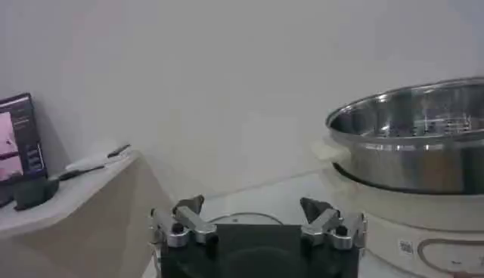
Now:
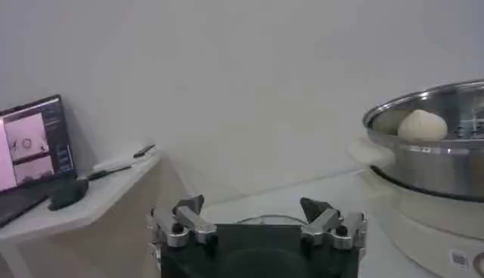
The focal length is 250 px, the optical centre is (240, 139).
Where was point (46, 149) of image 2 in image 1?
[15, 149]
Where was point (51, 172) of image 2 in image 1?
[20, 172]
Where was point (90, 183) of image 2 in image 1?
[61, 183]
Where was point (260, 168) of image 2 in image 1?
[235, 168]
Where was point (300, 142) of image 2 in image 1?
[274, 142]
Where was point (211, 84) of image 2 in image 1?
[186, 85]
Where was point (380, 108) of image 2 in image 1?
[342, 109]
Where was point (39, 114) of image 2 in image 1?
[7, 113]
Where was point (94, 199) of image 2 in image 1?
[63, 198]
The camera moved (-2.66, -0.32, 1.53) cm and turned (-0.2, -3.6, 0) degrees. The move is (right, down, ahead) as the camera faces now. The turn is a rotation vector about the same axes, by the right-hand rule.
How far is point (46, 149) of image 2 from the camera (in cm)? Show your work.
In image 1: (15, 149)
Lens distortion: small
With the camera's turn undone = (15, 149) rotated by (0.2, 3.6, 0) degrees = (42, 148)
Shift in x = 42 - 46 = -4 px, too small to triangulate
Depth: about 73.3 cm
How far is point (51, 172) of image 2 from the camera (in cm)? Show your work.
In image 1: (20, 172)
Lens distortion: small
With the camera's turn undone = (20, 172) rotated by (0.2, 3.6, 0) degrees = (47, 169)
Shift in x = 47 - 51 = -4 px, too small to triangulate
Depth: about 72.8 cm
